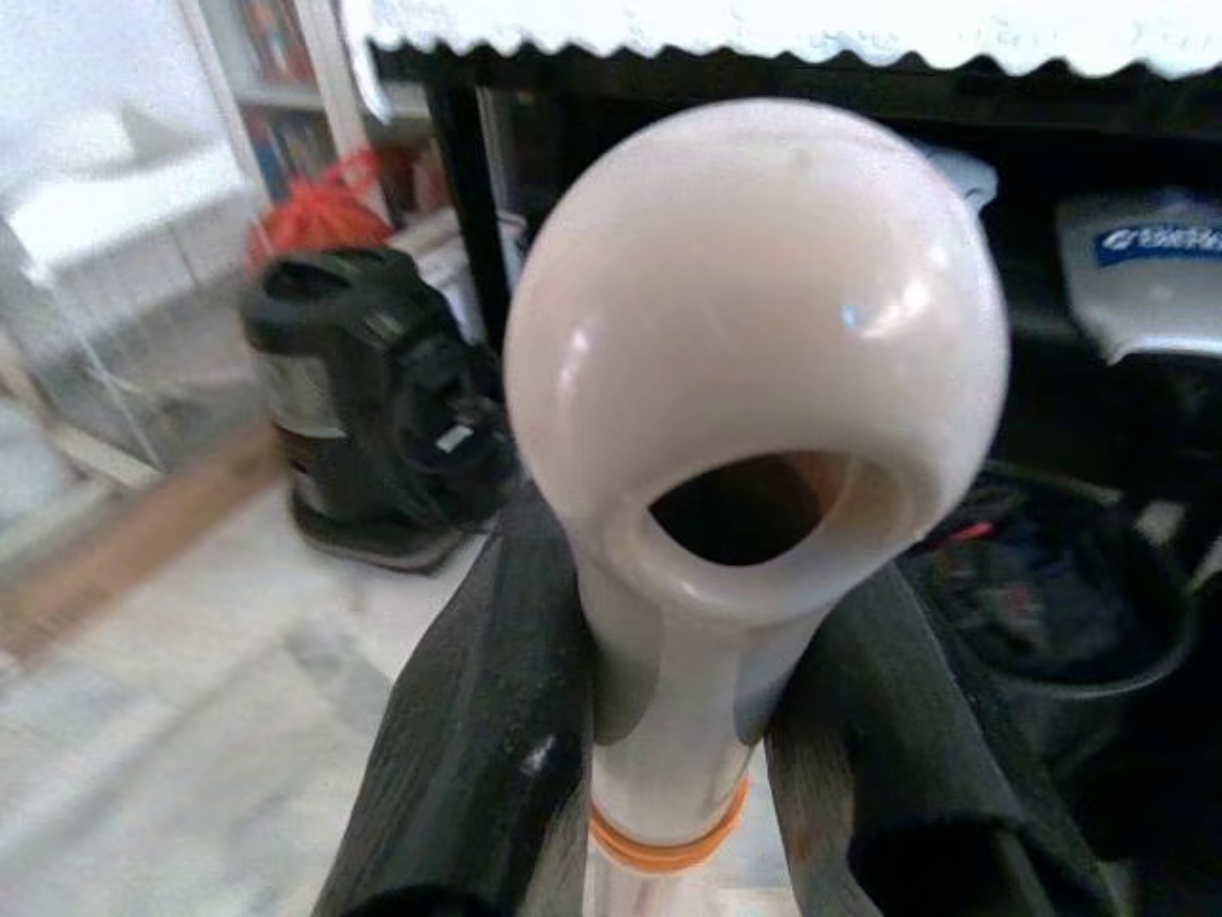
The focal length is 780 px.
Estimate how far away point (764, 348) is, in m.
0.05
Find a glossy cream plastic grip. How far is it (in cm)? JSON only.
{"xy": [760, 281], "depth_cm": 5.2}
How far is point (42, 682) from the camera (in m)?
0.97
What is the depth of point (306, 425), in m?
0.95
